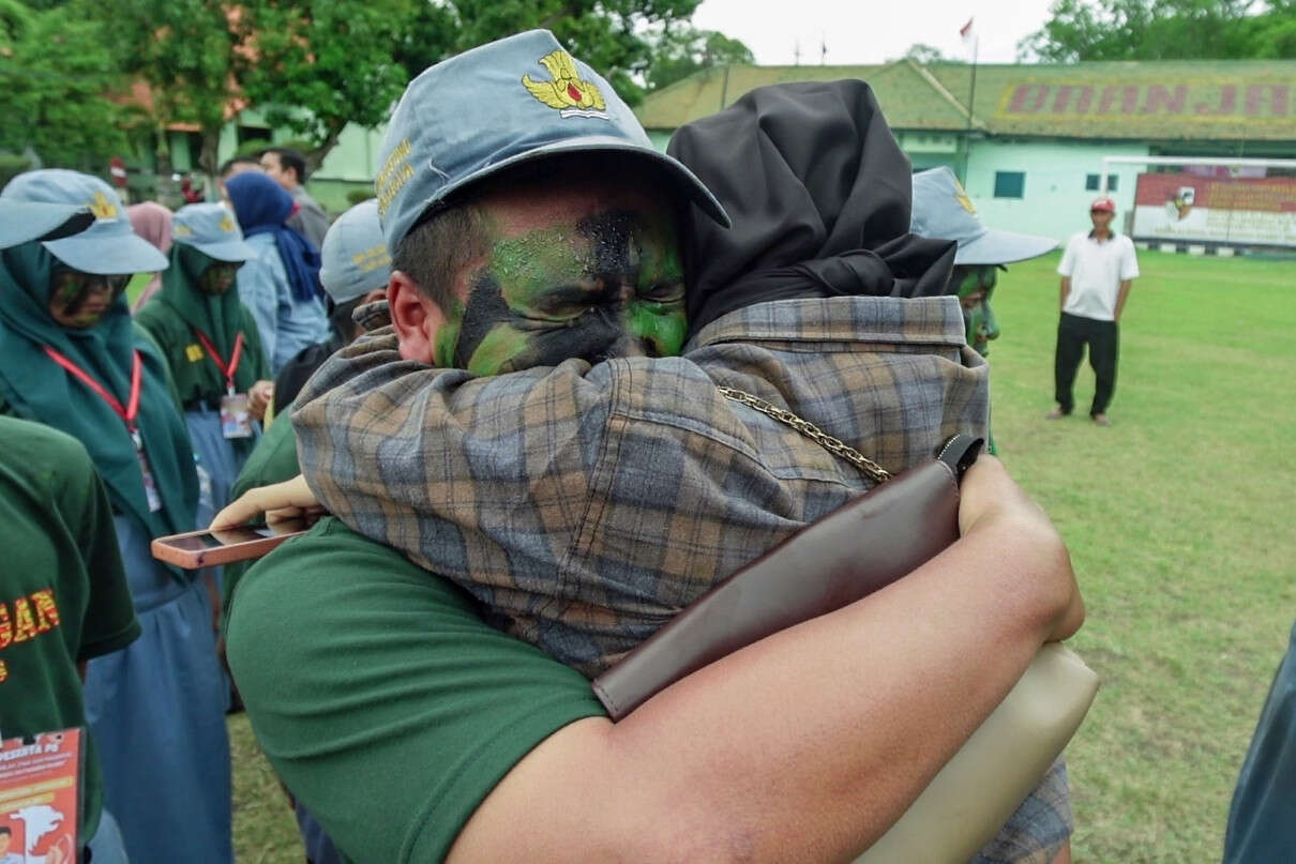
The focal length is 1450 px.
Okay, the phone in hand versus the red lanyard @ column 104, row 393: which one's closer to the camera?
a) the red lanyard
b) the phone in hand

b)

